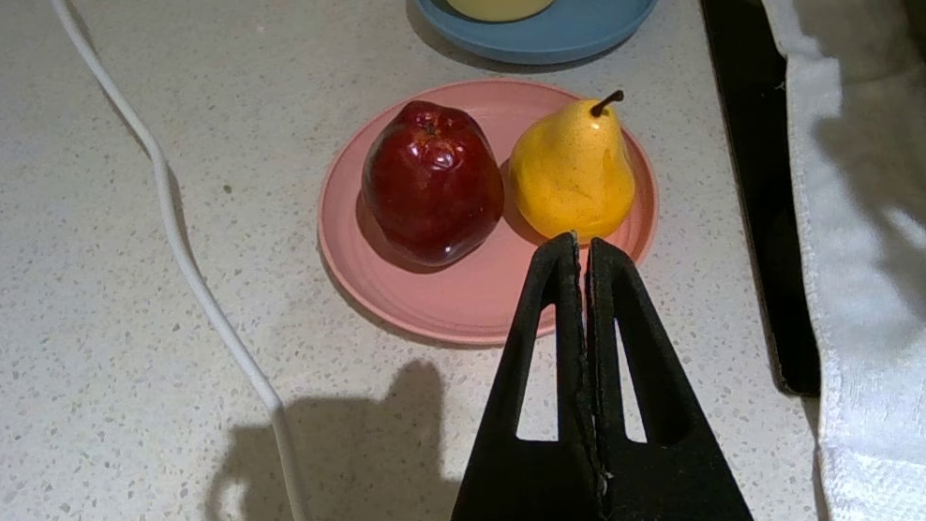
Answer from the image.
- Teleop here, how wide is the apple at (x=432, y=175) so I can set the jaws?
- 2.8 inches
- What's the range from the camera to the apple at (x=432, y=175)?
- 11.9 inches
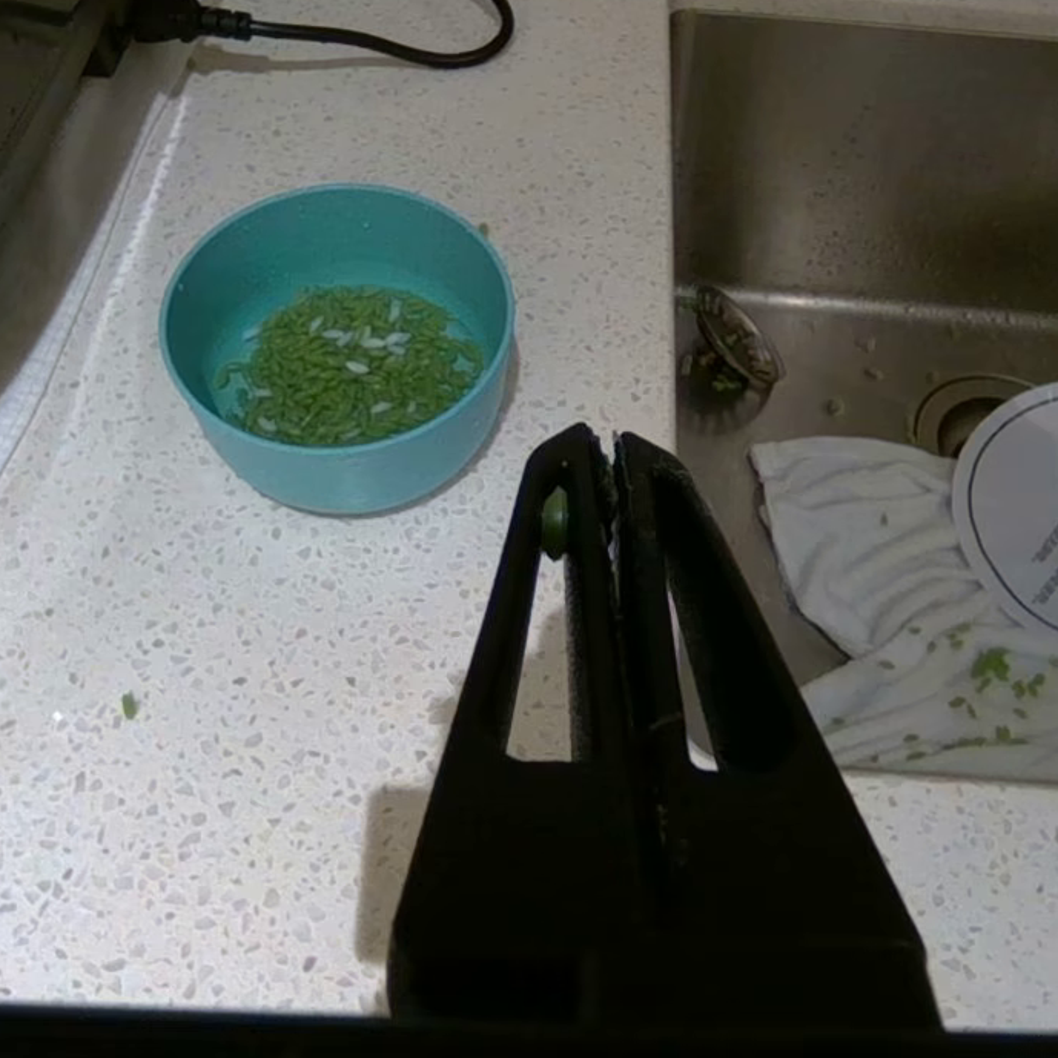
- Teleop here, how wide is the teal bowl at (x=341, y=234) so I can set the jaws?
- 4.5 inches
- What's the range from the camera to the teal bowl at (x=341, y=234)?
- 14.1 inches
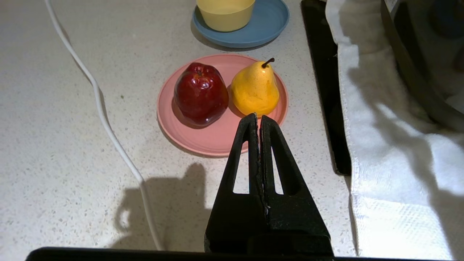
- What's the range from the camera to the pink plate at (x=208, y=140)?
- 13.9 inches
